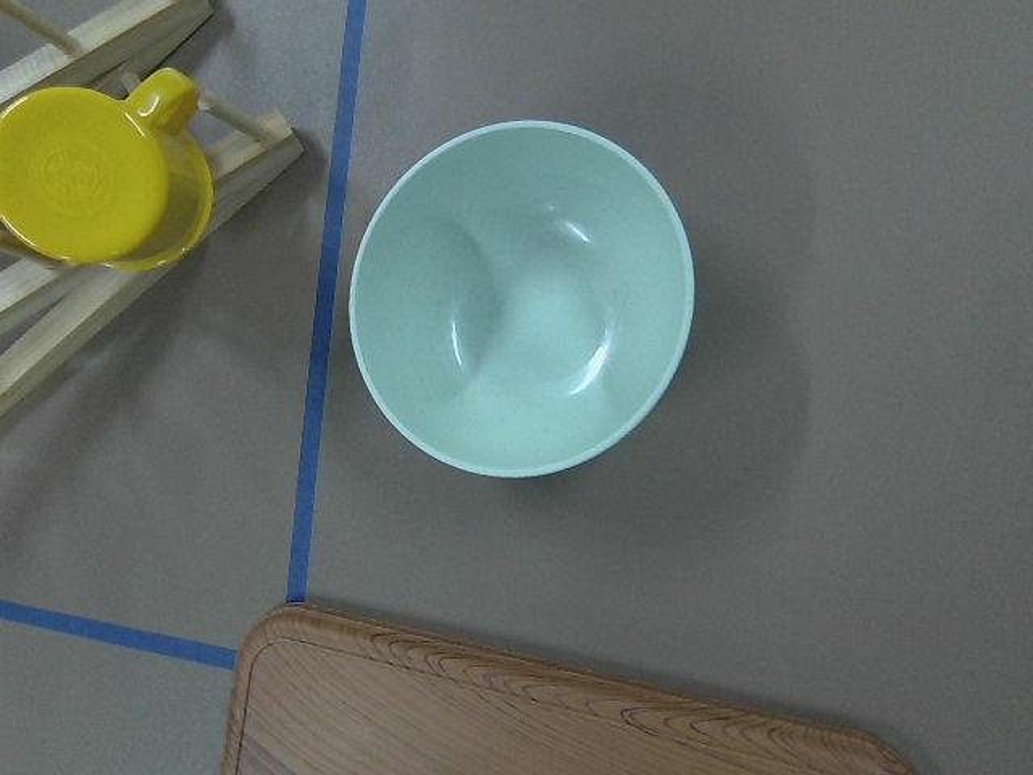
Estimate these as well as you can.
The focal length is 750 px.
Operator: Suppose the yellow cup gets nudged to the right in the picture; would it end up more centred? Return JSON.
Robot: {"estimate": "yes"}
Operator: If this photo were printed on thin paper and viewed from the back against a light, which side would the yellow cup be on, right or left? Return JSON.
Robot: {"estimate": "right"}
